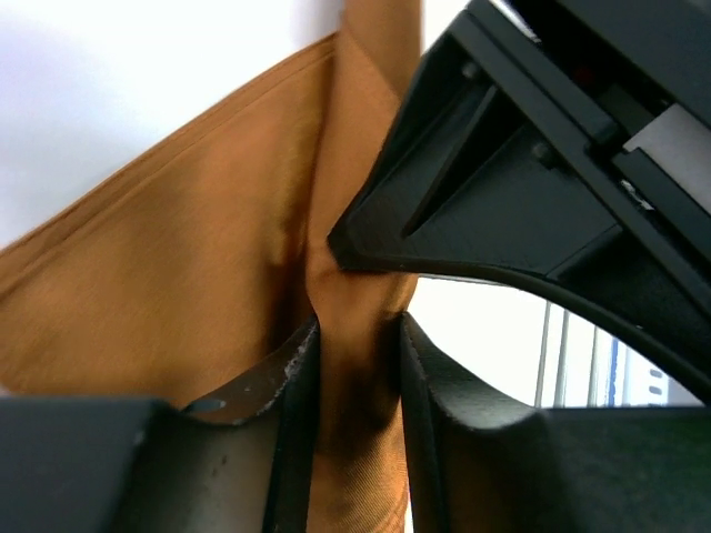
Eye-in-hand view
Prompt: what's the real distance the napkin seen at (x=190, y=268) to pixel (x=240, y=472)
Response: 9 cm.

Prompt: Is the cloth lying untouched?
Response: No, black gripper fingers are holding it.

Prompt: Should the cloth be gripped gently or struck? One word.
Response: Gently

Prompt: Which object has the greater depth, the napkin seen at (x=190, y=268) or pixel (x=240, y=472)?
Response: The napkin seen at (x=190, y=268).

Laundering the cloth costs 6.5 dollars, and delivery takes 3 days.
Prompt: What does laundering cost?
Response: Laundering costs 6.5 dollars.

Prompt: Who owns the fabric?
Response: Can't tell from the photo.

